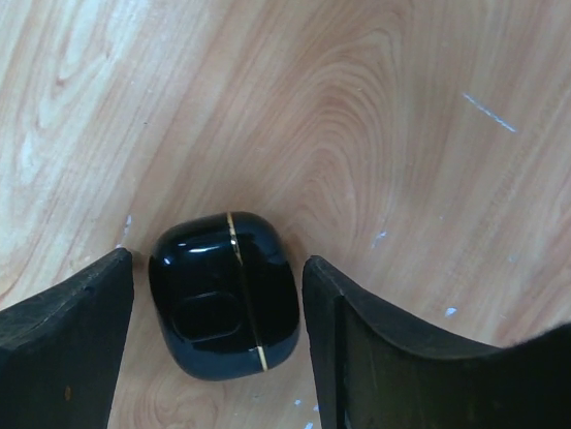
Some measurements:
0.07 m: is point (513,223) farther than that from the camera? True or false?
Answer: True
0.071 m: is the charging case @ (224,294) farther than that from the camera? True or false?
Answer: True
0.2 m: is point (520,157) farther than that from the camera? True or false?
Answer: False
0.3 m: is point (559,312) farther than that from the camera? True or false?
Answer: False
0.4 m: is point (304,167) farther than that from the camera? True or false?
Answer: False
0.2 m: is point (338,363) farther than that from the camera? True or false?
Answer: False
